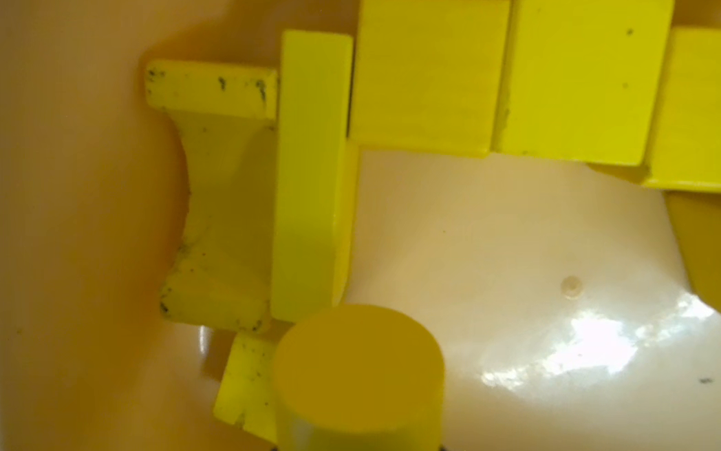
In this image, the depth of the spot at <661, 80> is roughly 9.1cm.
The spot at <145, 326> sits 12.0cm from the camera.
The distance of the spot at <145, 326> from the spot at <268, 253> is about 3.8cm.
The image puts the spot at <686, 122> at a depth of 9.1cm.
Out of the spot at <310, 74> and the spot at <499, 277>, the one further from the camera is the spot at <499, 277>.
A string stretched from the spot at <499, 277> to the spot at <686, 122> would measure 5.7cm.
